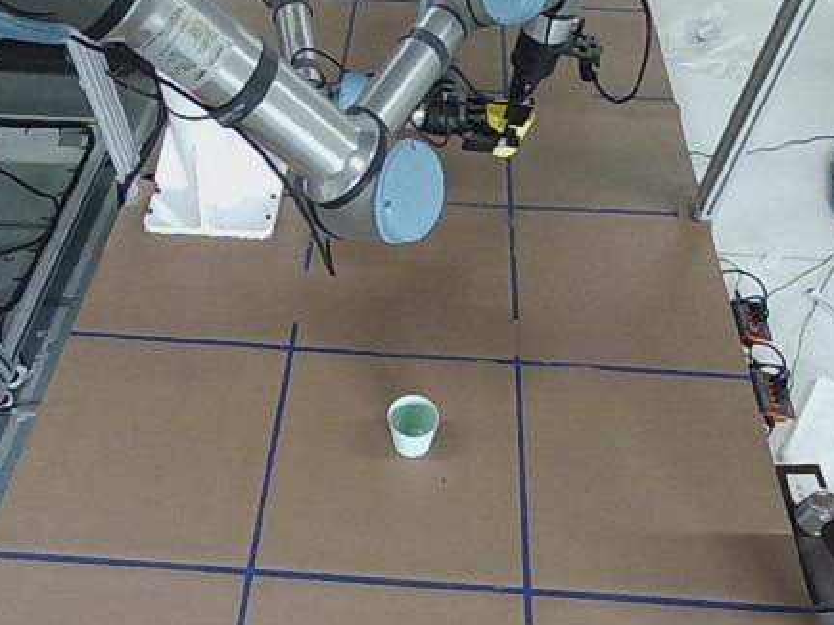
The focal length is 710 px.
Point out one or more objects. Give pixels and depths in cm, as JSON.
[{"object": "metal cup", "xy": [817, 507], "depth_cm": 109.6}, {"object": "clear plastic bag", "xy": [700, 39], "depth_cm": 196.1}, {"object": "orange black connector block", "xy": [769, 370], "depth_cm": 129.5}]
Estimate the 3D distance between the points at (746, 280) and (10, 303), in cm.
208.8
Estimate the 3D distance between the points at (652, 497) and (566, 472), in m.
0.133
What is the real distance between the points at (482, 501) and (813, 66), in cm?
170.5
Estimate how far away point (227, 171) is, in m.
1.384
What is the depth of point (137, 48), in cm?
64.2
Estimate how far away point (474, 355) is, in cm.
124.1
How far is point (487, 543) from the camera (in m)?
1.046
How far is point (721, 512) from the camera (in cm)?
107.3
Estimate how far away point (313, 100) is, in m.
0.738
